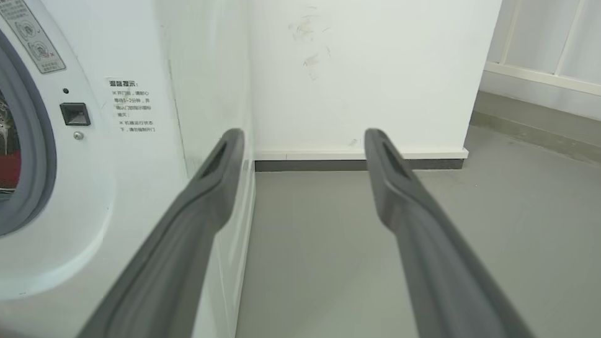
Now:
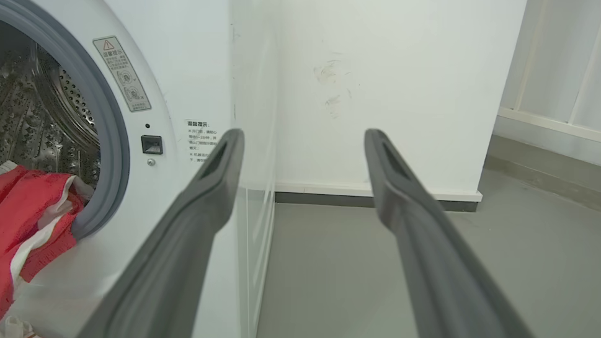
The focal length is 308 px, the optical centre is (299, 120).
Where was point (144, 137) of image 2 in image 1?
[64, 106]
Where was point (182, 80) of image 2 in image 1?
[93, 26]
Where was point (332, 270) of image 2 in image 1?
[317, 237]
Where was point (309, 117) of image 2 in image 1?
[286, 80]
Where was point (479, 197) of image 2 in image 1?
[465, 154]
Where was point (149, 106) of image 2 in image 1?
[63, 66]
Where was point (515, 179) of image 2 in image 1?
[501, 134]
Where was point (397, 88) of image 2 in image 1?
[379, 43]
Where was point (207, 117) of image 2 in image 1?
[134, 75]
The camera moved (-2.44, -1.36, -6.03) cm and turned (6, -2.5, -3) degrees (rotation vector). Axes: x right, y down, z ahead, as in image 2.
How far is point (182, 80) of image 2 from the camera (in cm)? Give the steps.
Match in image 1: (93, 26)
Lens distortion: small
Corrected for the turn = (93, 26) rotated by (-6, 2.5, 3) degrees = (121, 53)
Shift in x = 121 - 182 = -61 px
Pixels from centre = 121 - 299 = -178 px
Depth = (focal length * move right - pixels from centre * move ahead) / shift = (308 * (-2.44) - (-178) * (-6.03)) / (-61) = (-751.52 - 1073.34) / (-61) = -1824.86 / (-61) = 29.9 cm
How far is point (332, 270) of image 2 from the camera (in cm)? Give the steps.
Match in image 1: (317, 237)
Lens distortion: small
Corrected for the turn = (317, 237) rotated by (-6, 2.5, 3) degrees = (324, 277)
Shift in x = 324 - 332 = -8 px, too small to triangulate
Depth ~ 78.1 cm
